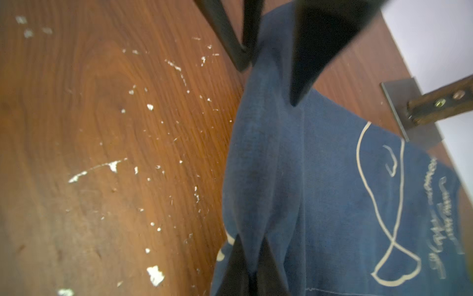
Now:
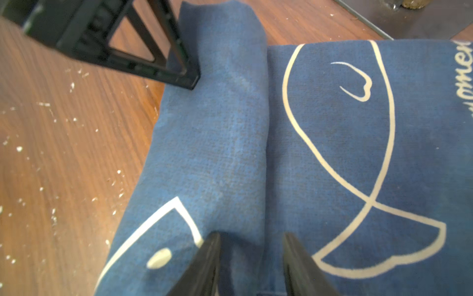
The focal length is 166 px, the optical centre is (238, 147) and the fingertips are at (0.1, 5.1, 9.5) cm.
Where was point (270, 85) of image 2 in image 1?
[344, 143]
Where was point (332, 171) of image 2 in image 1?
[380, 219]
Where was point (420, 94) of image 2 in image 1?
[413, 179]
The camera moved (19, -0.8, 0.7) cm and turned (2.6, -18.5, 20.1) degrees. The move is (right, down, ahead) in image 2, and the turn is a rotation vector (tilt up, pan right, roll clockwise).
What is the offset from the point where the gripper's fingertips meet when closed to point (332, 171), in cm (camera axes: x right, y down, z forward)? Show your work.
Same point in image 1: (380, 219)
Lens distortion: small
Without the rotation = (380, 219) rotated by (-2.6, 18.5, -20.1) degrees = (552, 173)
Parallax in x = 552 - 332 = 220 px
Pixels from centre = 552 - 238 = 314 px
Depth = (focal length · move right - pixels from centre · move ahead) / parallax = (166 · 19 - 314 · 0.7) / 220 = (3154 - 219.8) / 220 = 2934.2 / 220 = 13.3 cm
Right of the camera = (x - centre x) · depth / focal length = (332 - 238) · 13.3 / 166 = 7.5 cm
Down from the camera = (y - centre y) · depth / focal length = (171 - 147) · 13.3 / 166 = 1.9 cm
Offset = (right, down, depth) - fingertips = (7.5, 1.9, 13.3) - (0.1, 5.1, 9.5) = (7.4, -3.2, 3.8) cm
Between the fingers? no
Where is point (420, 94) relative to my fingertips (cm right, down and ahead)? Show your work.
Same point in image 1: (413, 179)
Lens distortion: small
Without the rotation = (413, 179) rotated by (-2.6, 18.5, -20.1) degrees = (597, 94)
Parallax in x = 597 - 420 = 177 px
Pixels from centre = 597 - 238 = 359 px
Depth = (focal length · move right - pixels from centre · move ahead) / parallax = (166 · 19 - 359 · 0.7) / 177 = (3154 - 251.3) / 177 = 2902.7 / 177 = 16.4 cm
Right of the camera ≈ 18.1 cm
Down from the camera ≈ -5.0 cm
Offset = (right, down, depth) - fingertips = (18.1, -5.0, 16.4) - (0.1, 5.1, 9.5) = (18.0, -10.1, 6.9) cm
Between the fingers? no
